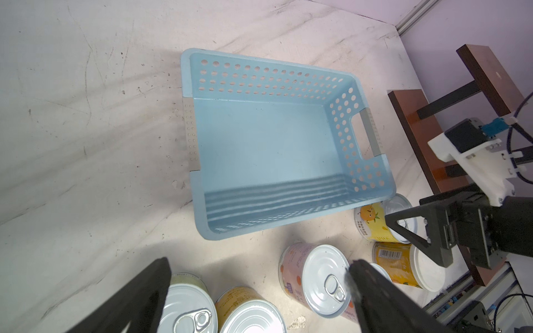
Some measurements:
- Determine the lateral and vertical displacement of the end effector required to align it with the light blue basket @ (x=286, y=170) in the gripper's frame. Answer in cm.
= right 4.2, down 6.7
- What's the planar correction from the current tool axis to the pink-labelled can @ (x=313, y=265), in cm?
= right 6.4, down 11.9
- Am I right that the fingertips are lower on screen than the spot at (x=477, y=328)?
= no
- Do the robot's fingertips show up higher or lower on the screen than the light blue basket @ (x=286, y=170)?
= lower
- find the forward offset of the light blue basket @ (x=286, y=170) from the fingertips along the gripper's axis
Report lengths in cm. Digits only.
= 22.1
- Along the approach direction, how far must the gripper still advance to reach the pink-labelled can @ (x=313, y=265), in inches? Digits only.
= 3.5
